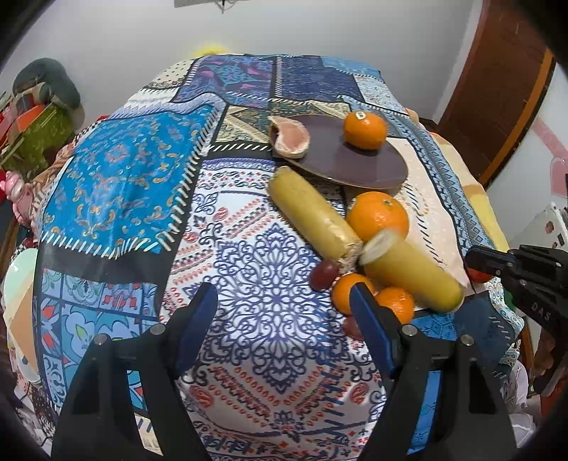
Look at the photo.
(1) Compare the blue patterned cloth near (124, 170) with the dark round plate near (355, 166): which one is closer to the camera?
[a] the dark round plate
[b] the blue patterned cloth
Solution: [b]
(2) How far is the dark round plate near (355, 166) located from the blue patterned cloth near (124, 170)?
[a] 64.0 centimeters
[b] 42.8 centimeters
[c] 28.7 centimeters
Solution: [c]
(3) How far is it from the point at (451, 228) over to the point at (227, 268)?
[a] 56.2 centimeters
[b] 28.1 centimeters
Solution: [b]
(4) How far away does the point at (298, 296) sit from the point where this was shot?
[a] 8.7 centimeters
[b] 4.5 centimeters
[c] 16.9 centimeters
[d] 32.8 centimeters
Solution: [c]
